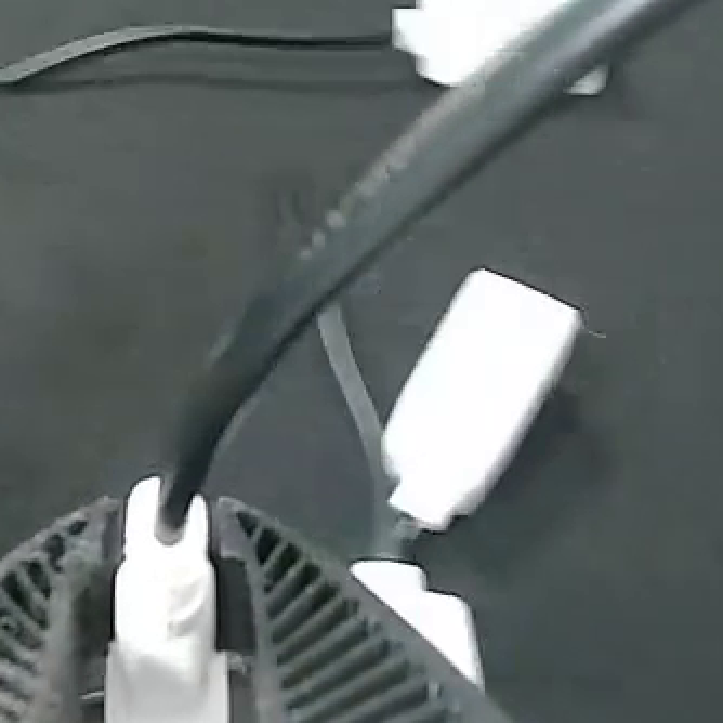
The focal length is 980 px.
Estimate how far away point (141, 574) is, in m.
0.113
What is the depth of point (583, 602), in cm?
20.9
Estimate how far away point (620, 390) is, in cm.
23.5
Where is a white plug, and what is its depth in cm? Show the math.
Location: (161, 665)
Endpoints: (113, 623), (215, 623)
Span in pixels = 215 − 113 = 102 px
Physical span ≈ 1.2 cm
Depth = focal length × physical span ÷ span in pixels = 980 × 1.2 ÷ 102 = 11.5 cm
